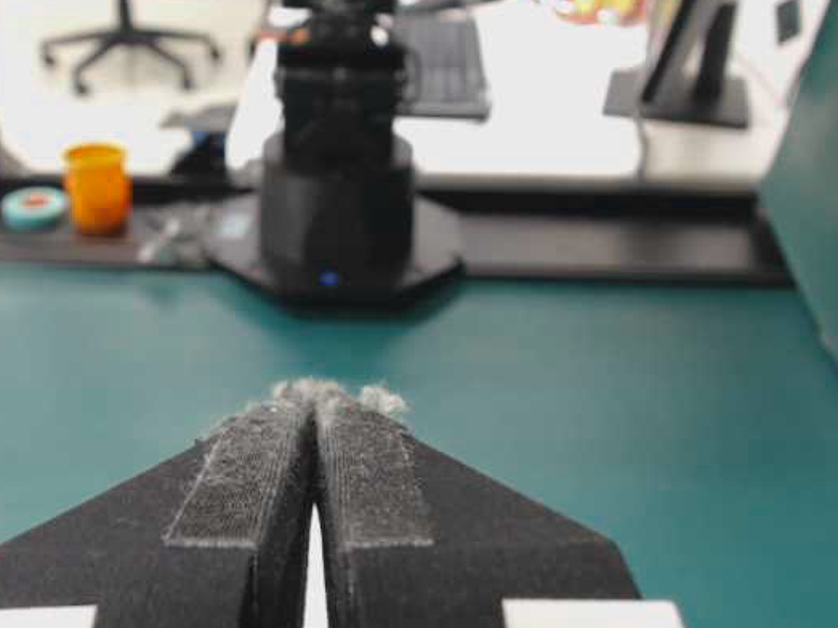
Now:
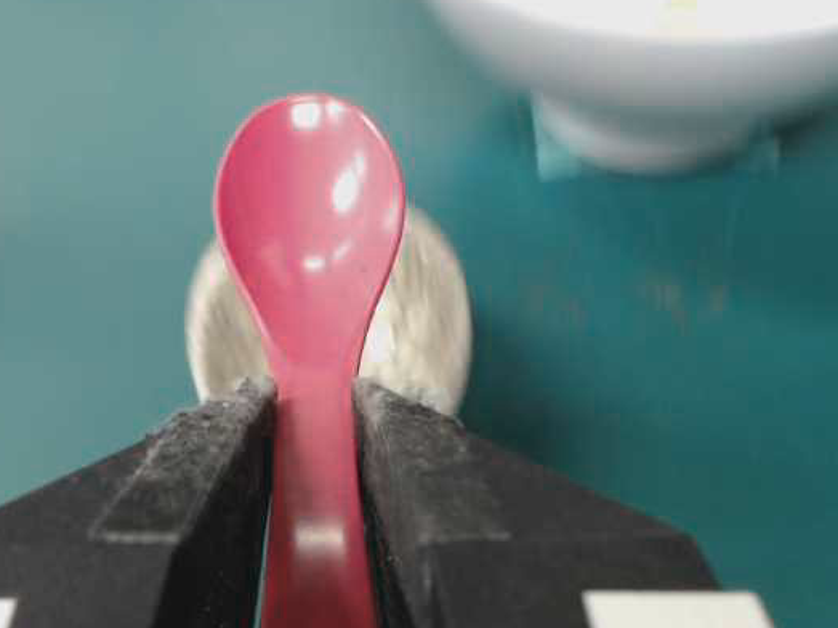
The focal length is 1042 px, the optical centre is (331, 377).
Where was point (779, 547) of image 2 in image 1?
out of view
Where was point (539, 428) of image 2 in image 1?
out of view
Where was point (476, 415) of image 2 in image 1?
out of view
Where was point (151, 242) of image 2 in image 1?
out of view
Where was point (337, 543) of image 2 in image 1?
out of view
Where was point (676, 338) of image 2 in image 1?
out of view
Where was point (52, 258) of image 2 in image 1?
out of view
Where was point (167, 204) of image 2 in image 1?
out of view
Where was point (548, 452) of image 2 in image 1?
out of view
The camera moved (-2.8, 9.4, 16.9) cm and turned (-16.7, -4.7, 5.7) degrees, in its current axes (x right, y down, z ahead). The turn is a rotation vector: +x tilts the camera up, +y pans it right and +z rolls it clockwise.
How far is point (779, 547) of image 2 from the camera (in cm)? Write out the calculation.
Same point in image 1: out of view, so can't triangulate
Depth ~ 20.9 cm
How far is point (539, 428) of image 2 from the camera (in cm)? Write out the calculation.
Same point in image 1: out of view, so can't triangulate
Depth ~ 23.6 cm
